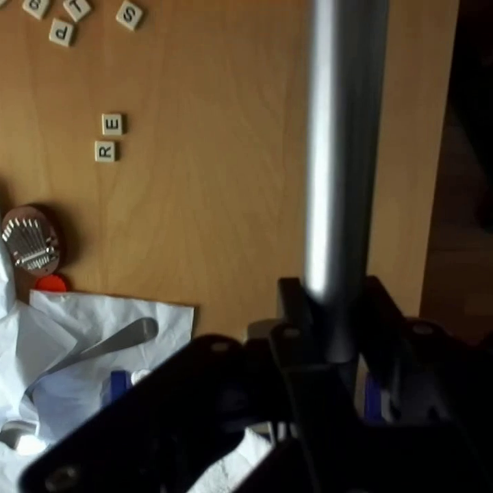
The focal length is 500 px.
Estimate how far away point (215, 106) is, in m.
0.466
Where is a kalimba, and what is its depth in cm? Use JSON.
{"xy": [31, 239], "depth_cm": 47.7}
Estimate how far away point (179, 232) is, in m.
0.494
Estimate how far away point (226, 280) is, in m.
0.503
